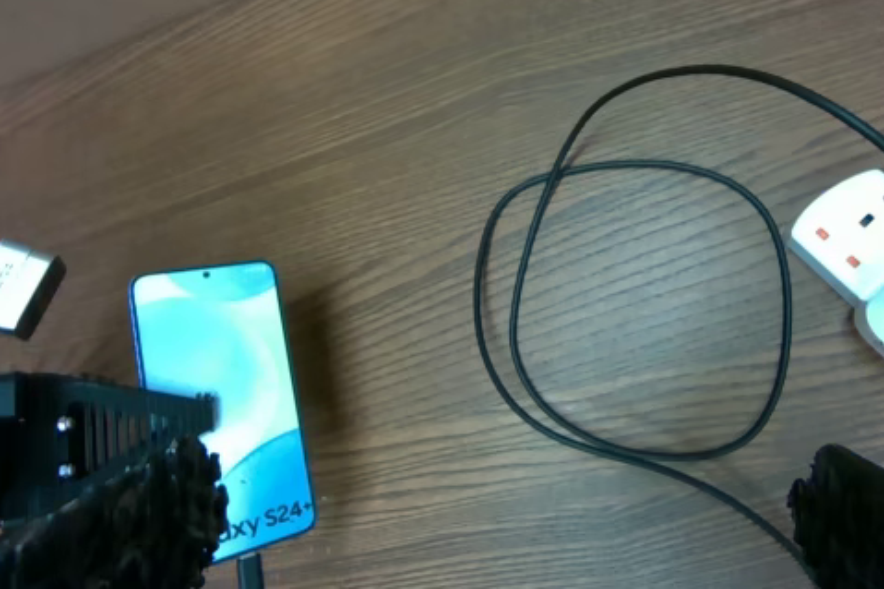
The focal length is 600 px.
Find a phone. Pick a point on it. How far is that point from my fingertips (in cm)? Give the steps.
Where the fingertips would meet: at (519, 474), depth ≈ 9.5 cm
Phone: at (207, 314), depth ≈ 32.7 cm
Ahead = object depth − fingertip depth = 32.7 − 9.5 = 23.2 cm
Right of the fingertips ≈ -17.1 cm
Down from the fingertips ≈ -0.2 cm
Total distance = √(ahead² + right² + down²) = √(23.2² + (-17.1)² + (-0.2)²) = 28.8 cm
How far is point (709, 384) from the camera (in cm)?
36.5
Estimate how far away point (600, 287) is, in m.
0.390
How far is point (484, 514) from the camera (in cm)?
38.1
